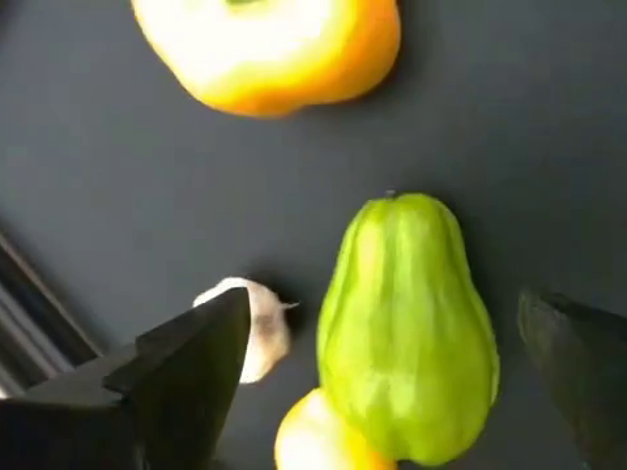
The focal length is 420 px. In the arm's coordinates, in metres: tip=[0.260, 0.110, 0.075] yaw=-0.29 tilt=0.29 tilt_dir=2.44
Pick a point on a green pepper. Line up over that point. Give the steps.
Green pepper: pixel (406, 325)
Going straight down, the gripper lands at: (404, 268)
Error right in the image ≈ 0.002 m
Error up in the image ≈ -0.018 m
Image right, in the arm's axes = (cos(yaw), sin(yaw)) = (cos(-0.29), sin(-0.29)) = (0.958, -0.286)
Image up, in the arm's axes = (-sin(yaw), cos(yaw)) = (0.286, 0.958)
Move = error right * image right + error up * image up = 0.002 * (0.958, -0.286) + (-0.018) * (0.286, 0.958) = (-0.003, -0.018) m
Goal = tip + move = (0.260, 0.110) + (-0.003, -0.018) = (0.257, 0.092) m
Distance to move = sqrt((-0.003)^2 + (-0.018)^2) = 0.018 m
Lined up before moving (within 0.02 m)? 0.018 < 0.02, so yes
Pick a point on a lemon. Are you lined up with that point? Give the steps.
Lemon: pixel (314, 438)
Going straight down, the gripper lands at: (404, 268)
Error right in the image ≈ -0.037 m
Error up in the image ≈ -0.081 m
Image right, in the arm's axes = (cos(yaw), sin(yaw)) = (cos(-0.29), sin(-0.29)) = (0.958, -0.286)
Image up, in the arm's axes = (-sin(yaw), cos(yaw)) = (0.286, 0.958)
Move = error right * image right + error up * image up = -0.037 * (0.958, -0.286) + (-0.081) * (0.286, 0.958) = (-0.059, -0.067) m
Goal = tip + move = (0.260, 0.110) + (-0.059, -0.067) = (0.201, 0.043) m
Distance to move = sqrt((-0.059)^2 + (-0.067)^2) = 0.089 m
Lined up (within 0.02 m)? 0.089 >= 0.02, so no
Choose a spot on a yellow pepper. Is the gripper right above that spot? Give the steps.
Yellow pepper: pixel (271, 47)
Going straight down, the gripper lands at: (404, 268)
Error right in the image ≈ -0.033 m
Error up in the image ≈ 0.068 m
Image right, in the arm's axes = (cos(yaw), sin(yaw)) = (cos(-0.29), sin(-0.29)) = (0.958, -0.286)
Image up, in the arm's axes = (-sin(yaw), cos(yaw)) = (0.286, 0.958)
Move = error right * image right + error up * image up = -0.033 * (0.958, -0.286) + 0.068 * (0.286, 0.958) = (-0.012, 0.075) m
Goal = tip + move = (0.260, 0.110) + (-0.012, 0.075) = (0.248, 0.185) m
Distance to move = sqrt((-0.012)^2 + 0.075^2) = 0.076 m
Lined up (within 0.02 m)? 0.076 >= 0.02, so no
